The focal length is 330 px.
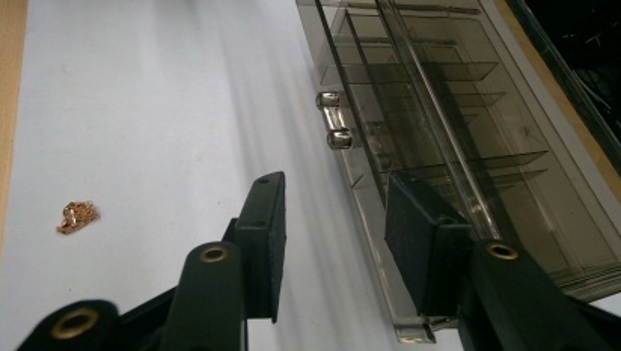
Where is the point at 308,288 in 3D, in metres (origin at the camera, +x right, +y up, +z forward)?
(-0.002, -0.077, 0.224)

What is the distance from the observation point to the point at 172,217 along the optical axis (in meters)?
0.22

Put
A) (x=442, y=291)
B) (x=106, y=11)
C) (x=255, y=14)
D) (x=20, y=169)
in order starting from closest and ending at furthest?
(x=442, y=291) → (x=20, y=169) → (x=106, y=11) → (x=255, y=14)

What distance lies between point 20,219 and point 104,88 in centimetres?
10.9

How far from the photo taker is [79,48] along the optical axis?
0.26m

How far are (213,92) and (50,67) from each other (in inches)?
4.76

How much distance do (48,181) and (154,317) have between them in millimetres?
209

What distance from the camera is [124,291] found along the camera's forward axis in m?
0.20

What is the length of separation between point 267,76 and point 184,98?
0.07m

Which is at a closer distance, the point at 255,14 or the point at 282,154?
the point at 282,154

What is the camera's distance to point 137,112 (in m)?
0.25

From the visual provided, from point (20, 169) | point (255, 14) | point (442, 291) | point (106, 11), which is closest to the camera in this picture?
point (442, 291)

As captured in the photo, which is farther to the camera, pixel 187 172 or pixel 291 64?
pixel 291 64

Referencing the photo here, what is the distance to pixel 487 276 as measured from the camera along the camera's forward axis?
6.1 cm

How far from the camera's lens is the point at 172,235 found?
0.22 m

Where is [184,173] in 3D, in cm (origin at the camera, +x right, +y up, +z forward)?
(-9.1, 0.1, 23.7)

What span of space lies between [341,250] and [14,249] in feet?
0.67

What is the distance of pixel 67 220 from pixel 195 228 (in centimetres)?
7.8

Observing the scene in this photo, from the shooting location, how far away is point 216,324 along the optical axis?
0.167ft

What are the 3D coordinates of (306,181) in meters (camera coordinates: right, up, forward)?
(-0.003, -0.005, 0.257)

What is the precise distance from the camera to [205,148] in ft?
0.82

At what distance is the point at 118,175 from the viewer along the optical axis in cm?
22.6

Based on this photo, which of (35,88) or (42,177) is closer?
(42,177)
